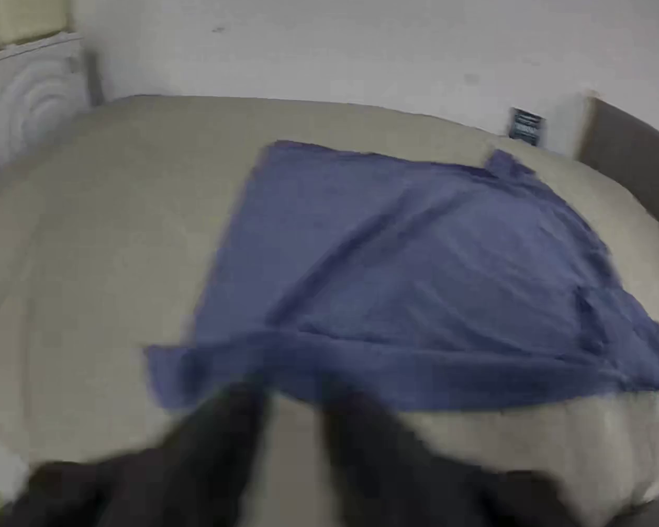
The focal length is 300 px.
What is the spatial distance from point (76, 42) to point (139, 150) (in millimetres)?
907

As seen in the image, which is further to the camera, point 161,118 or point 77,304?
point 161,118

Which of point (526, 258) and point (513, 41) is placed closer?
point (526, 258)

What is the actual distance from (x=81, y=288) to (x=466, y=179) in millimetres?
587

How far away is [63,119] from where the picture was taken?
28.09 inches

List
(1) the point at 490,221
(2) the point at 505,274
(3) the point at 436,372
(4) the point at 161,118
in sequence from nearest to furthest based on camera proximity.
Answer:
1. (3) the point at 436,372
2. (2) the point at 505,274
3. (1) the point at 490,221
4. (4) the point at 161,118

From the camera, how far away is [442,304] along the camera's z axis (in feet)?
0.876

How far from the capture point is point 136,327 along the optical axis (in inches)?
8.49

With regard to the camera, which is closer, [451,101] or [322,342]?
[322,342]

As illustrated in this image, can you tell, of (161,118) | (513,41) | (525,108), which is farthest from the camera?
(525,108)

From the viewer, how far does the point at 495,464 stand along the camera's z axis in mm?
171

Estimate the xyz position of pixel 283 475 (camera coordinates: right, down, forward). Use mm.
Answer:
(-26, 139, 161)

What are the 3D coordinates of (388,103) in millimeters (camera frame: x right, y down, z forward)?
(239, -607, 1017)

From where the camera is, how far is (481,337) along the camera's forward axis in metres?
0.244

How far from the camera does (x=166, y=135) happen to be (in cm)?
52.9

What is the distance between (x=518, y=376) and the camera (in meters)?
0.212

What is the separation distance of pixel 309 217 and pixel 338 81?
876 millimetres

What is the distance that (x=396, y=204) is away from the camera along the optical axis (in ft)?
1.262

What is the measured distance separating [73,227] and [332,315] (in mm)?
351

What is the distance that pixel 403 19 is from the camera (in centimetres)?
80.4

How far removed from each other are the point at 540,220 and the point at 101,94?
1671 mm

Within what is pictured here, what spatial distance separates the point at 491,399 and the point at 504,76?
4.041ft

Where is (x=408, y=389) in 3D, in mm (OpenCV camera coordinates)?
(59, 93, 204)
